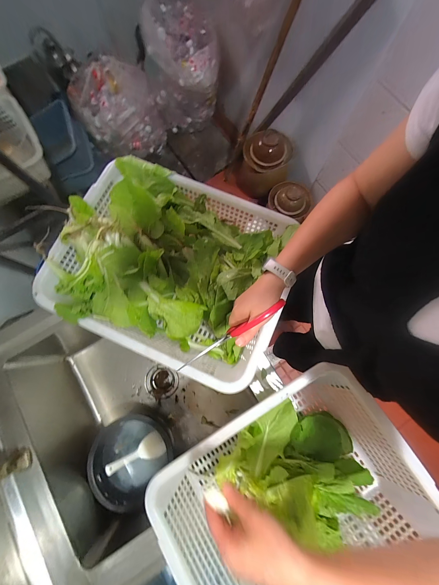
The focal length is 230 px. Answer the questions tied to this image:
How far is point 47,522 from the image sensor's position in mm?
509

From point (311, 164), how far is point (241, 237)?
3.980 ft

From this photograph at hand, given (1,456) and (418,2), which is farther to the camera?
(418,2)

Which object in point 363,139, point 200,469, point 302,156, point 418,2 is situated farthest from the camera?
point 302,156

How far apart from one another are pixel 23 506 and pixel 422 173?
35.52 inches

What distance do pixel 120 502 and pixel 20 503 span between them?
23.1 cm

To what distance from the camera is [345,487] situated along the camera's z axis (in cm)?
44.1

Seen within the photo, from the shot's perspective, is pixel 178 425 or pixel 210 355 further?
pixel 178 425

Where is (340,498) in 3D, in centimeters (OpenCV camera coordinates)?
(23.4, 40.1, 43.9)

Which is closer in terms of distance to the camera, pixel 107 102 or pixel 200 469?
pixel 200 469

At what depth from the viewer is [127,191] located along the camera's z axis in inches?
18.99

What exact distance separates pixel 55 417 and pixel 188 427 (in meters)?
0.414

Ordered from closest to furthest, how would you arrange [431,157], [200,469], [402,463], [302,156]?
[431,157], [402,463], [200,469], [302,156]

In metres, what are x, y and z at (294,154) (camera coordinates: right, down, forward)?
(0.444, -0.817, 1.339)

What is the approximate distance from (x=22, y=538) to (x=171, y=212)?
2.566 feet

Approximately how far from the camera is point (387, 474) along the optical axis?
17.93 inches

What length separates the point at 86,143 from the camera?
1362mm

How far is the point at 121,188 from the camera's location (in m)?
0.476

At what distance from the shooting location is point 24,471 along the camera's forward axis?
51.6cm

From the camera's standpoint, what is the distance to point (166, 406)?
2.550 feet

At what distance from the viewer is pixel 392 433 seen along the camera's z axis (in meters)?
0.397

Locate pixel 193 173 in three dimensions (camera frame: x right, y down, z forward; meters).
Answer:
(-0.200, -0.910, 1.733)

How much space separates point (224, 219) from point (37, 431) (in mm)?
794
